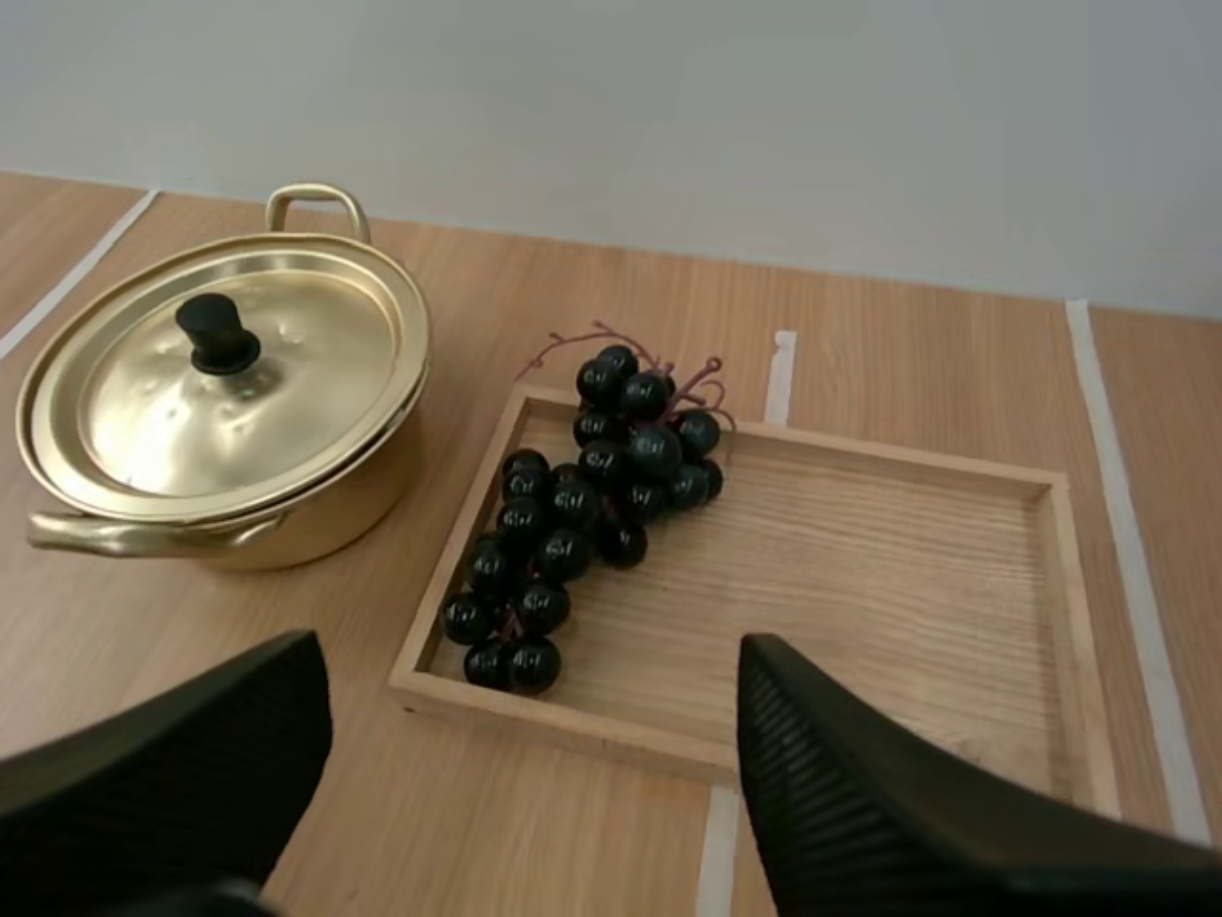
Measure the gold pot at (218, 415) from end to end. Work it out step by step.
True span ≈ 16.9 cm
Edge pixels: (29, 533), (422, 302)
Span in pixels = sqrt((422 - 29)^2 + (533 - 302)^2) = 456 px
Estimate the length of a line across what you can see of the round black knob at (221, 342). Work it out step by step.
True span ≈ 3.3 cm
Edge pixels: (203, 295), (233, 373)
Span in pixels = sqrt((233 - 203)^2 + (373 - 295)^2) = 84 px
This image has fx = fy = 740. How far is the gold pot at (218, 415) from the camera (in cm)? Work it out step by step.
Depth = focal length * true span / span in pixels = 740 * 16.9 / 456 = 27.4 cm
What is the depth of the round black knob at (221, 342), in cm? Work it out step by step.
Depth = focal length * true span / span in pixels = 740 * 3.3 / 84 = 29.1 cm
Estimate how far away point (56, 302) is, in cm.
45.2
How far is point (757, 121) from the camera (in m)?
0.386
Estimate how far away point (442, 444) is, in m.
0.379
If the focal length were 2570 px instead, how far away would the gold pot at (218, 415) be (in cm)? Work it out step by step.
Depth = focal length * true span / span in pixels = 2570 * 16.9 / 456 = 95.2 cm
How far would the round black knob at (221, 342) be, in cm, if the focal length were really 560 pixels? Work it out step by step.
Depth = focal length * true span / span in pixels = 560 * 3.3 / 84 = 22.0 cm
